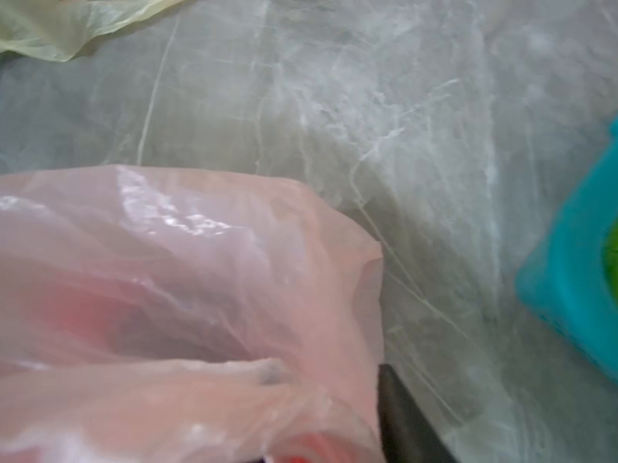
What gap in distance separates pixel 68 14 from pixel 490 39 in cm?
38.8

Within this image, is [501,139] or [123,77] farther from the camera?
[123,77]

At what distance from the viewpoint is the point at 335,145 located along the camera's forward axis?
0.21m

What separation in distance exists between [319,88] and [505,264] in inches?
7.68

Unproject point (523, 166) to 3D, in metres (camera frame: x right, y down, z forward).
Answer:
(0.159, -0.044, 0.182)

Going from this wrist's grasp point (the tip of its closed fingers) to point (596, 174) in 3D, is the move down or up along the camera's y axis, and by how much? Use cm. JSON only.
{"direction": "up", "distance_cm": 6.8}

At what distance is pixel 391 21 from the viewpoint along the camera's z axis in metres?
0.23

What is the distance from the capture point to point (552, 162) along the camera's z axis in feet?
0.59

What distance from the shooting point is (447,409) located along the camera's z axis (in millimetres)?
159

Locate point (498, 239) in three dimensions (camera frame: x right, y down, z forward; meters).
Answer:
(0.134, 0.005, 0.175)

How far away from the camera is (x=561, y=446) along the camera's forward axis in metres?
0.14

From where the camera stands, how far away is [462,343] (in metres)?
0.17

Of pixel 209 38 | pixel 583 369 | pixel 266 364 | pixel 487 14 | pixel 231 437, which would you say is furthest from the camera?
pixel 209 38

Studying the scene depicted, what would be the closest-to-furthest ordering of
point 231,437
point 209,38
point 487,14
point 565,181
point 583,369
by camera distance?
point 231,437 → point 583,369 → point 565,181 → point 487,14 → point 209,38

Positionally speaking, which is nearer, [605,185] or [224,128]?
[605,185]

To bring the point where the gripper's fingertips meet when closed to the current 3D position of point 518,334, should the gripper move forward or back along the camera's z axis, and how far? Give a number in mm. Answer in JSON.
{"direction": "forward", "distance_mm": 65}

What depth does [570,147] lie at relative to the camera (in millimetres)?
178

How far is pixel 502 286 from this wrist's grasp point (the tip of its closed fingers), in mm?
145

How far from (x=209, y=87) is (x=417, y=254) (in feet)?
0.76

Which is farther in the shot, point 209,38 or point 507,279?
point 209,38

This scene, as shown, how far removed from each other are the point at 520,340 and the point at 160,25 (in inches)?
16.04

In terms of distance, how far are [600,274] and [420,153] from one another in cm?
14.4

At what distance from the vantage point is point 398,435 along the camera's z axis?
0.06 m

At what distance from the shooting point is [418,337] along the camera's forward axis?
0.561 feet

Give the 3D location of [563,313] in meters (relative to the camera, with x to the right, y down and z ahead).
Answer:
(0.077, 0.023, 0.073)

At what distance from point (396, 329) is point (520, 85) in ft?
0.67

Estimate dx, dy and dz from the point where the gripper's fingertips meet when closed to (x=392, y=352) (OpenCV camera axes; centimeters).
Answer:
(5.0, 2.5, 7.7)
